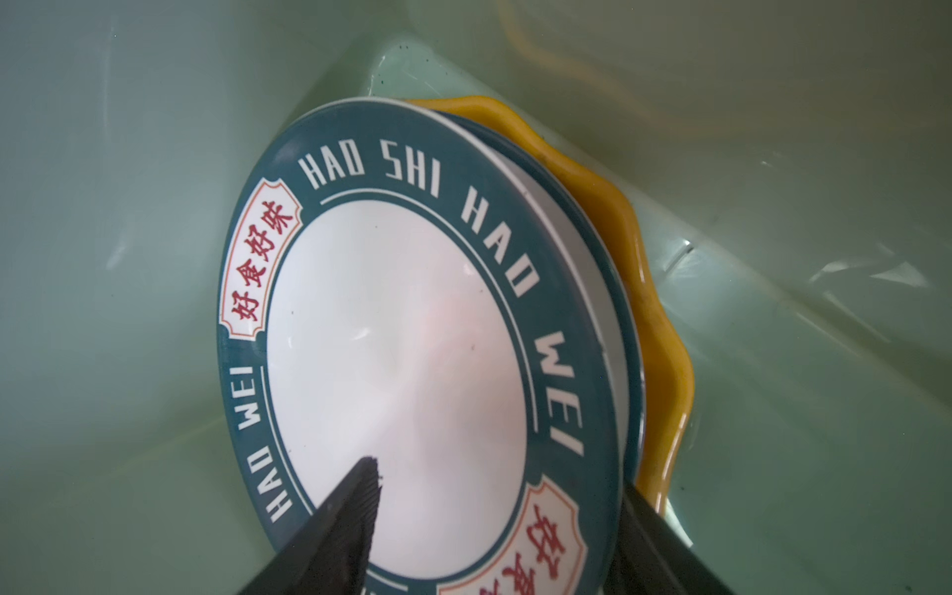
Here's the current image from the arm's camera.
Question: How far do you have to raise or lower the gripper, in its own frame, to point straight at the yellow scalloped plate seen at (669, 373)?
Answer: 2.4 cm up

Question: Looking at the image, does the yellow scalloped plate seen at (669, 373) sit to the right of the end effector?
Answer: yes

